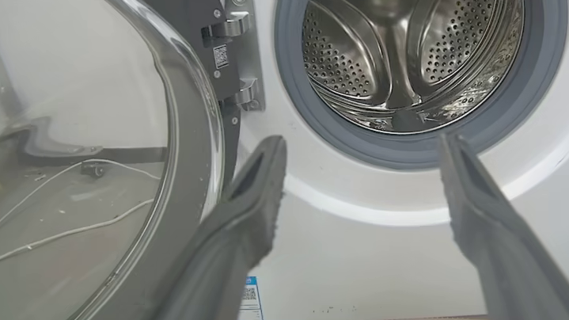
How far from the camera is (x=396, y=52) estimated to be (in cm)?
79.9

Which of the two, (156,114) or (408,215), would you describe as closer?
(156,114)

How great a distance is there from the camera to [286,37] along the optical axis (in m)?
0.436

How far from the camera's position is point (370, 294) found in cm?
61.2

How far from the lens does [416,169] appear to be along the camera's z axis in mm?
505

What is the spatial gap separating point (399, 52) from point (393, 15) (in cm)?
8.1

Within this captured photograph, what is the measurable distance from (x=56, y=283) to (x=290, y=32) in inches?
11.97

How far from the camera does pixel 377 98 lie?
844 millimetres

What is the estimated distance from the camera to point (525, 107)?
1.443 feet

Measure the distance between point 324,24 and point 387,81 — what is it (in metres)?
0.188

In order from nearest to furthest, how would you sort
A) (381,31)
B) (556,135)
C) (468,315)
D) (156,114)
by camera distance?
(156,114)
(556,135)
(468,315)
(381,31)

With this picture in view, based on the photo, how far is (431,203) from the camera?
0.525 metres

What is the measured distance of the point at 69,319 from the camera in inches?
13.67

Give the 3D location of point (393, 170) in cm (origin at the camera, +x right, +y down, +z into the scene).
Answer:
(14.4, 1.6, 51.0)

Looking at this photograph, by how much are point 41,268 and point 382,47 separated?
26.62 inches

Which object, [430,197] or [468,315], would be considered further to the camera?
[468,315]

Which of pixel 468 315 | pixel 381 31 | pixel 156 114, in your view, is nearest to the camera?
pixel 156 114

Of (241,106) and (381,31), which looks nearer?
(241,106)

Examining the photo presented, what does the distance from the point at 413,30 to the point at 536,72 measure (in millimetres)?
393

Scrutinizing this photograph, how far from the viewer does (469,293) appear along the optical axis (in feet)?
1.951

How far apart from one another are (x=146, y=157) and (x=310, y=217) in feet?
0.840

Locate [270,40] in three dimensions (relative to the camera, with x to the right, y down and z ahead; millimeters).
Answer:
(-17, -134, 443)

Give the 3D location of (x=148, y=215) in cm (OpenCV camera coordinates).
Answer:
(-11.3, 4.6, 36.7)
